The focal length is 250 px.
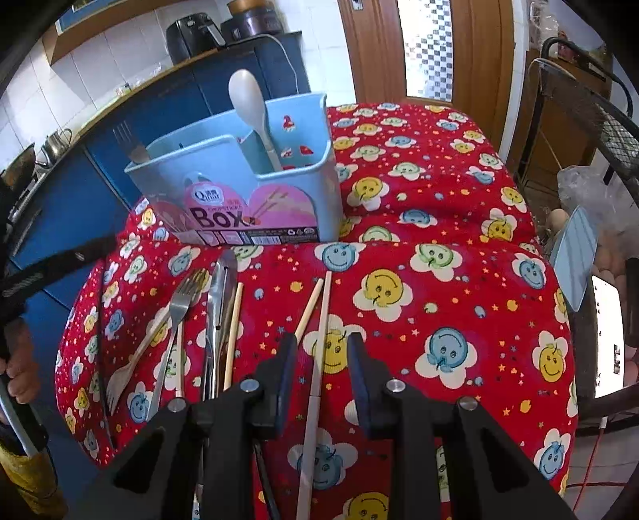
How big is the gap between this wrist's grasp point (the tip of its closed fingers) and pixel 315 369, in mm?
22

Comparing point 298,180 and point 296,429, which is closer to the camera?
point 296,429

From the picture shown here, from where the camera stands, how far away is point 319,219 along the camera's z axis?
186 millimetres

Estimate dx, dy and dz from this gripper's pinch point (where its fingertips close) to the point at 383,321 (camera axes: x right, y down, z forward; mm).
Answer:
(39, -9, 23)

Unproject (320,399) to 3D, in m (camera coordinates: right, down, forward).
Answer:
(0.000, 0.071, 0.131)

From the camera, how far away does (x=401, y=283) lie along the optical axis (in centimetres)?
16.3

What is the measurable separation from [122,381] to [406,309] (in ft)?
0.84

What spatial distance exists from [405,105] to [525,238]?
1.033 ft

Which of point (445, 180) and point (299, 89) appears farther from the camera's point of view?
point (299, 89)

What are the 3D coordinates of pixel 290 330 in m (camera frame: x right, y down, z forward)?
(-0.020, 0.035, 0.162)

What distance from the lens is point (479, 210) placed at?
19.2 centimetres

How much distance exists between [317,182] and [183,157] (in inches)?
3.88

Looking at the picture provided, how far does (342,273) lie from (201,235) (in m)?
0.14

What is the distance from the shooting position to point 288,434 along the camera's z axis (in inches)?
4.89

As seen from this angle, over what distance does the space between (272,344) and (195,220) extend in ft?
0.44

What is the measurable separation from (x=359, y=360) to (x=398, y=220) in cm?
16.2

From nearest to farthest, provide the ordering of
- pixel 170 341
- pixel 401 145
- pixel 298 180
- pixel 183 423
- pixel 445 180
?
pixel 183 423, pixel 298 180, pixel 170 341, pixel 445 180, pixel 401 145

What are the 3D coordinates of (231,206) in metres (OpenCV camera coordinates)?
(-0.070, -0.056, 0.177)

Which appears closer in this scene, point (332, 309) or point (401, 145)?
point (332, 309)

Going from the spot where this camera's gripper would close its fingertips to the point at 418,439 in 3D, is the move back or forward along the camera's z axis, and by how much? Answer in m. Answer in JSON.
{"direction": "back", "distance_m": 0.076}

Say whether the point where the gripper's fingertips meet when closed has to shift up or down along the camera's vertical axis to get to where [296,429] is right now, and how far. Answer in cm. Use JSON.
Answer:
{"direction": "down", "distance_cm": 5.3}

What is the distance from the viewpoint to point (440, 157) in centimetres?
23.7

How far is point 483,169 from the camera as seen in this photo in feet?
0.71

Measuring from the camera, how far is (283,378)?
0.08 meters

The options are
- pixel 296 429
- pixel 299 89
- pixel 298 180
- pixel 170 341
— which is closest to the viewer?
pixel 296 429

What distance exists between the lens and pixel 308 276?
183mm

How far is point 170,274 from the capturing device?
218 mm
